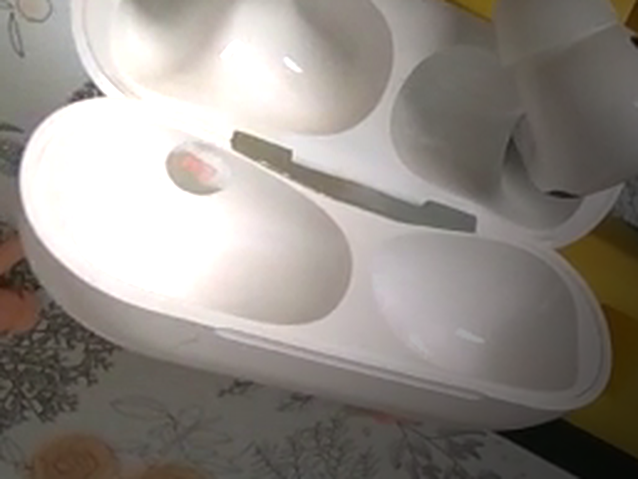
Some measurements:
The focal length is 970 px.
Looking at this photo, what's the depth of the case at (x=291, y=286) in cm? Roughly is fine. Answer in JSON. {"answer_cm": 10}
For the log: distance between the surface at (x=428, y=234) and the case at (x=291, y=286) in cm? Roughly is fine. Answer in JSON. {"answer_cm": 2}
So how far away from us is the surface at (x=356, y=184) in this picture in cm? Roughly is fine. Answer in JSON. {"answer_cm": 11}
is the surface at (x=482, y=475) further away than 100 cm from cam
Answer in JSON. {"answer": false}
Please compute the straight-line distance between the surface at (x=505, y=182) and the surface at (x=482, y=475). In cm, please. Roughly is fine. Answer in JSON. {"answer_cm": 35}
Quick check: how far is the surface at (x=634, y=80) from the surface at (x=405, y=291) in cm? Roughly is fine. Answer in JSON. {"answer_cm": 3}
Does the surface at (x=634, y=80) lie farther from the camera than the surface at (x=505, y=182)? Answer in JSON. {"answer": false}
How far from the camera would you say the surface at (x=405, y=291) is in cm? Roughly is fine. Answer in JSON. {"answer_cm": 10}
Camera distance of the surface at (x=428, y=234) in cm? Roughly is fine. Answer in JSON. {"answer_cm": 11}
